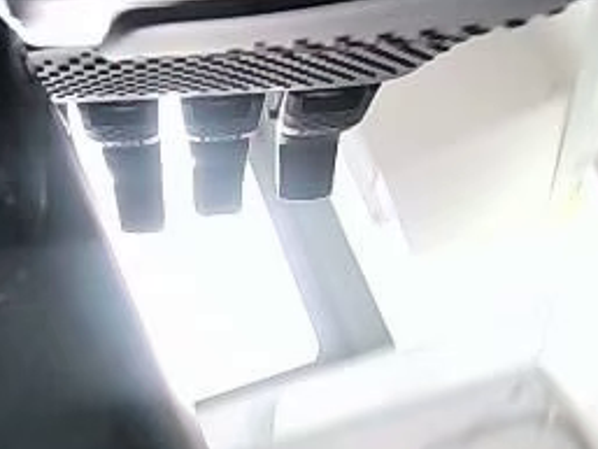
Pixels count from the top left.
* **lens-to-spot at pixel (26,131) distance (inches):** 2.4
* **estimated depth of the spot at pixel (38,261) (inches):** 2.5
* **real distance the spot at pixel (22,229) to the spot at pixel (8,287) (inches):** 0.2
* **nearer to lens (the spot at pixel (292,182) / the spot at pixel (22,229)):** spot at pixel (22,229)
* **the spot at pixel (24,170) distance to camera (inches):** 2.4
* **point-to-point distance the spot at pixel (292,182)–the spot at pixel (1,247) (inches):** 4.0
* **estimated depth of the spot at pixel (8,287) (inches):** 2.4
